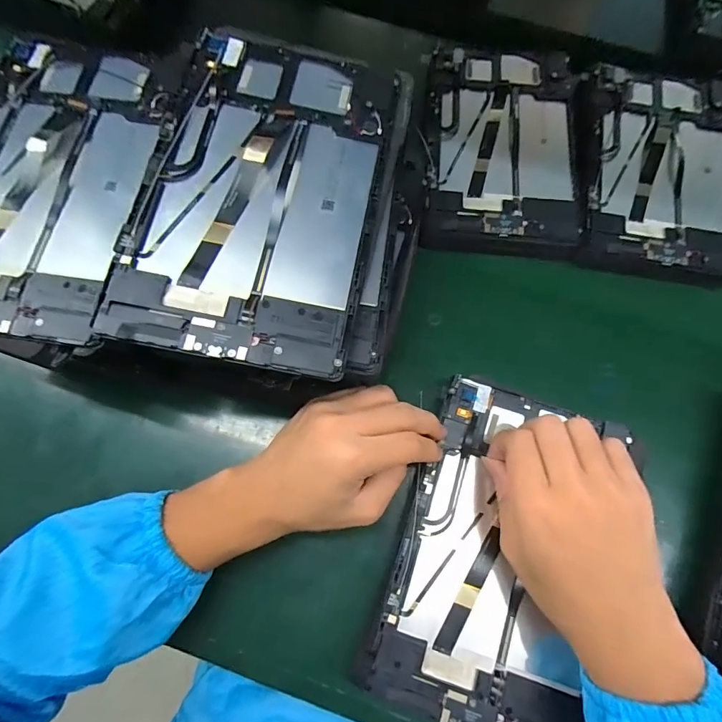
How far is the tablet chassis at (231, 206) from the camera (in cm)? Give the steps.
Endpoints: (298, 48), (235, 363)
Physical size ≈ 21.2 cm
Size in pixels = √((298 − 235)² + (363 − 48)²) = 321 px
Focal length ≈ 400 px
Distance = focal length × physical size / size in pixels = 400 × 21.2 / 321 = 26.4 cm
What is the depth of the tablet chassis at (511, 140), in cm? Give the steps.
Endpoints: (502, 55), (502, 253)
Physical size ≈ 20.1 cm
Size in pixels = 253 − 55 = 198 px
Distance = focal length × physical size / size in pixels = 400 × 20.1 / 198 = 40.6 cm
